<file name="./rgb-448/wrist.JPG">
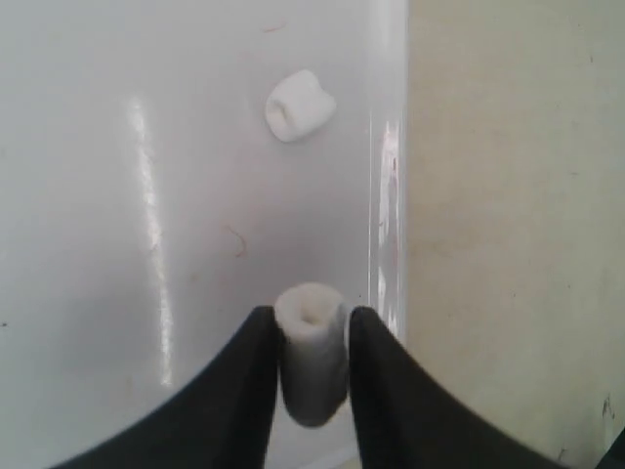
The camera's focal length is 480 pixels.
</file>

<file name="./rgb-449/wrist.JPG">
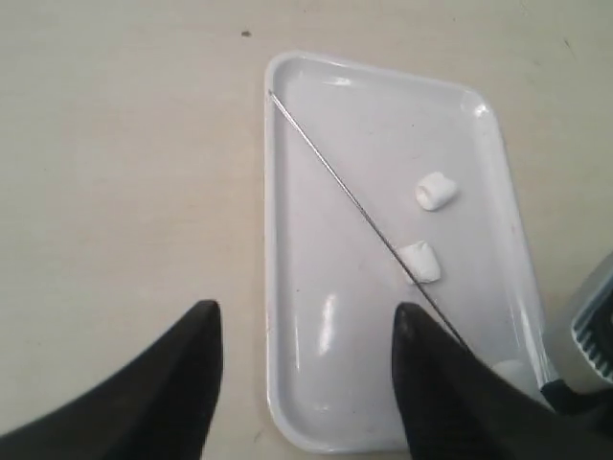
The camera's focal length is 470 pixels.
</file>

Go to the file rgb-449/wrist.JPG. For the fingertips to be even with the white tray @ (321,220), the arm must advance 18.9 cm.
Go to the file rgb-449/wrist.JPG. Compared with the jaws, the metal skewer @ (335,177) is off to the right.
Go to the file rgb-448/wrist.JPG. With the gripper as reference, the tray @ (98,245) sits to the left.
